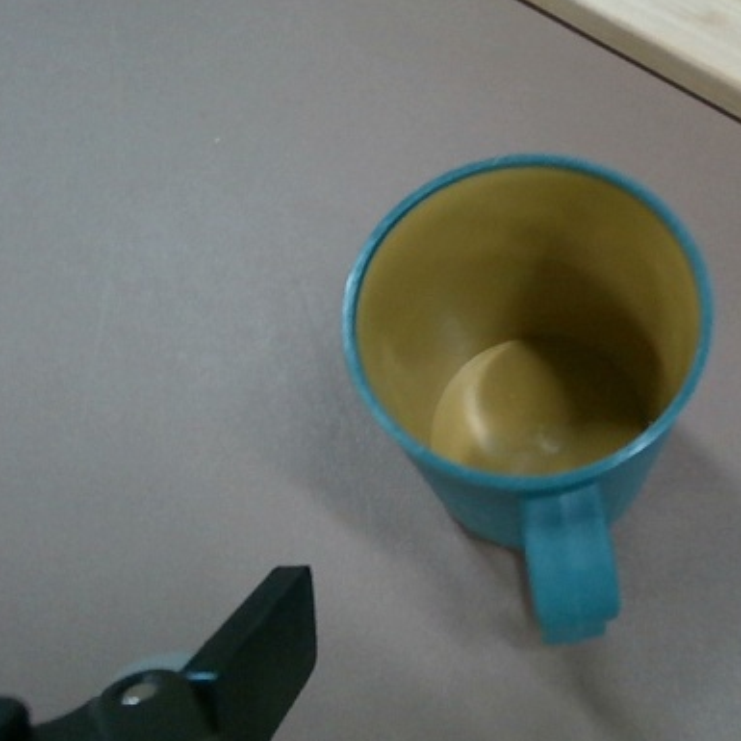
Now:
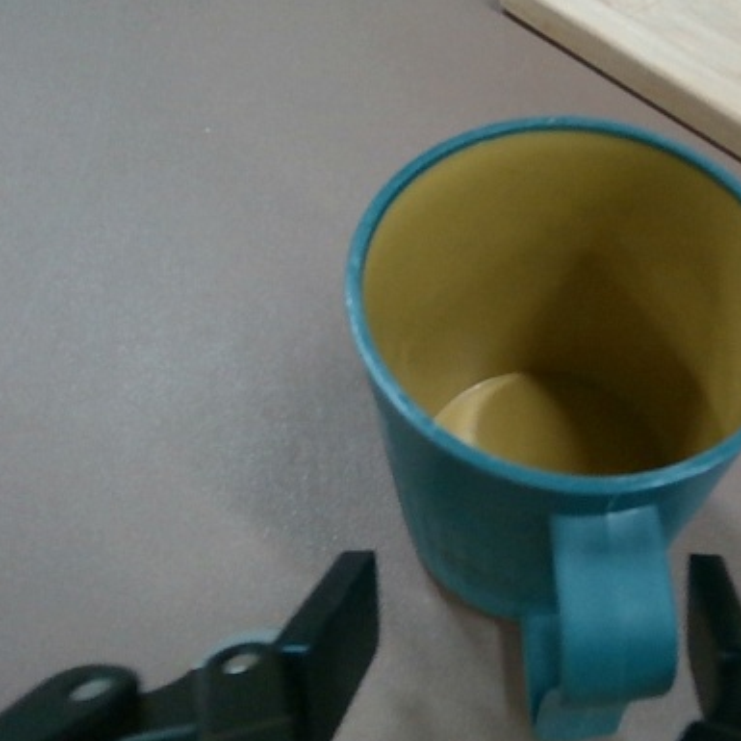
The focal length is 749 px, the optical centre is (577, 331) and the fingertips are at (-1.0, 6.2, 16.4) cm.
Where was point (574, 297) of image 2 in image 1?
[546, 282]
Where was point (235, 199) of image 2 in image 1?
[252, 204]
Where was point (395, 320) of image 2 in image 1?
[387, 341]
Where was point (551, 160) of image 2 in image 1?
[503, 191]
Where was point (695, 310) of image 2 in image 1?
[642, 293]
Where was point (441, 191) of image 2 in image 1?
[416, 231]
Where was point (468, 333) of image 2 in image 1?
[462, 319]
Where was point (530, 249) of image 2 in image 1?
[501, 251]
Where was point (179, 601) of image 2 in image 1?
[262, 561]
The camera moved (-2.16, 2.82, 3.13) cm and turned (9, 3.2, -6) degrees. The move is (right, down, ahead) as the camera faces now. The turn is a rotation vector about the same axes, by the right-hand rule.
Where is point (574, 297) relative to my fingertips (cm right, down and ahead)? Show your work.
Same point in image 1: (546, 282)
Lens distortion: small
Without the rotation = (546, 282) rotated by (-9, -3.2, 6) degrees = (503, 395)
Disparity in y = 395 − 297 = 98 px
Pixels from centre = 395 − 331 = 64 px
Depth = (focal length × move down − pixels from centre × move ahead) ÷ disparity = (749 × 2.82 − 64 × 3.13) ÷ 98 = (2112.18 − 200.32) ÷ 98 = 1911.86 ÷ 98 = 19.5 cm
Right of the camera = (x − centre x) × depth ÷ focal length = (574 − 577) × 19.5 ÷ 749 = -0.1 cm
Down from the camera = (y − centre y) × depth ÷ focal length = (297 − 331) × 19.5 ÷ 749 = -0.9 cm
From the fingertips = (right, down, depth) − fingertips = (-0.1, -0.9, 19.5) − (-1.0, 6.2, 16.4) = (0.9, -7.1, 3.1) cm
Between the fingers? no
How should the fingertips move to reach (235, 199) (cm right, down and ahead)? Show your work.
Same point in image 1: (252, 204)
Lens distortion: small
Without the rotation = (252, 204) rotated by (-9, -3.2, 6) degrees = (217, 285)
Disparity in y = 285 − 199 = 86 px
Pixels from centre = 285 − 331 = -46 px
Depth = (focal length × move down − pixels from centre × move ahead) ÷ disparity = (749 × 2.82 − (-46) × 3.13) ÷ 86 = (2112.18 − (-143.98)) ÷ 86 = 2256.16 ÷ 86 = 26.2 cm
Right of the camera ≈ -12.1 cm
Down from the camera ≈ -4.7 cm
From the fingertips = (right, down, depth) − fingertips = (-12.1, -4.7, 26.2) − (-1.0, 6.2, 16.4) = (-11.1, -10.9, 9.8) cm
Between the fingers? no
